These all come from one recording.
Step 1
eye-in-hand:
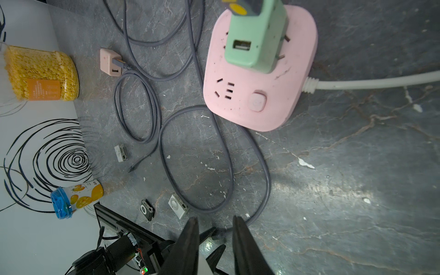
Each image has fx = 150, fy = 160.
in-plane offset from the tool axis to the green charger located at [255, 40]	Right 0.9 in, up 3.7 in
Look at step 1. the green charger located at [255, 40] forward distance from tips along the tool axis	1.8 in
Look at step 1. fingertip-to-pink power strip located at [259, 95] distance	4.1 in
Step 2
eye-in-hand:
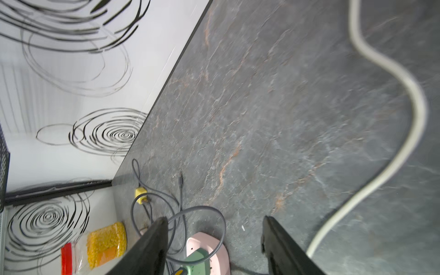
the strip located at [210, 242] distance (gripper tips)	9.6 in
